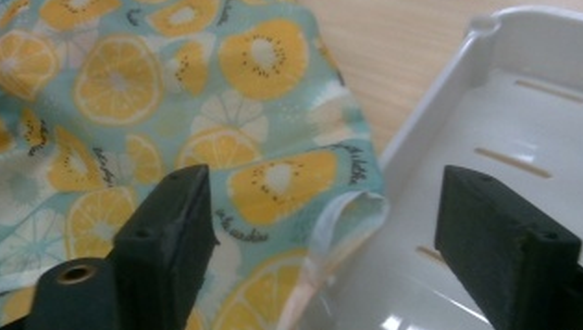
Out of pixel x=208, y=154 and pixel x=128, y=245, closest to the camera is pixel x=128, y=245.
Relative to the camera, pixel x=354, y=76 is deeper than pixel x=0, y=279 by 64 mm.
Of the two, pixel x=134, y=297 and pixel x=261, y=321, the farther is pixel x=261, y=321.
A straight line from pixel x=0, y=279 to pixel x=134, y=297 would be 178 mm long.
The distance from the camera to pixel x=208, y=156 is 200 mm.
